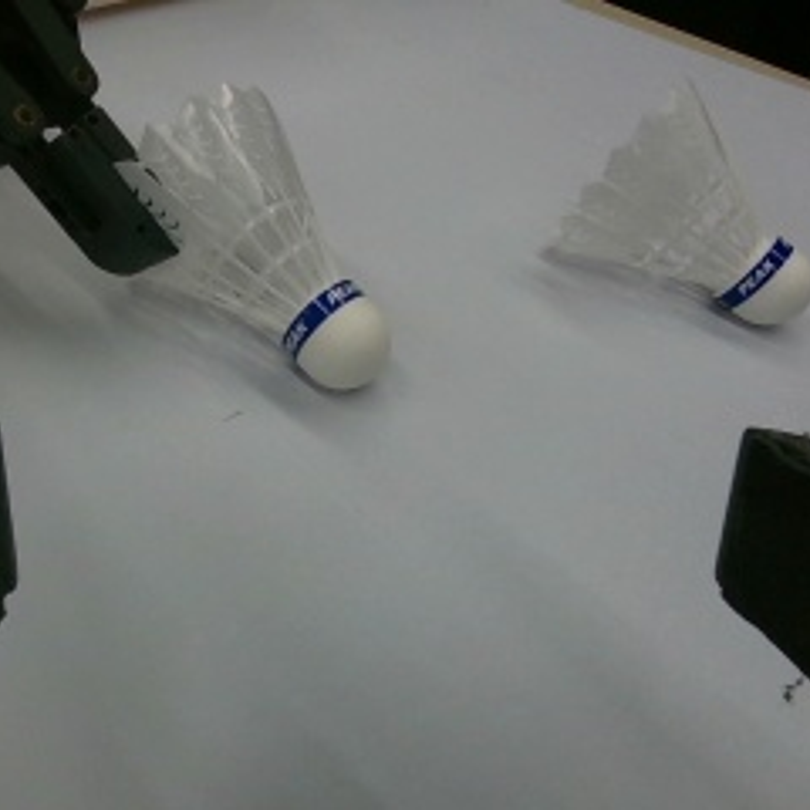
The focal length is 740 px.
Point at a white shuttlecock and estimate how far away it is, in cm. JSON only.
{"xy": [217, 180], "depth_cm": 18.9}
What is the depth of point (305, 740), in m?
0.140
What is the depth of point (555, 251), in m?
0.260
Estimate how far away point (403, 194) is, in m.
0.276
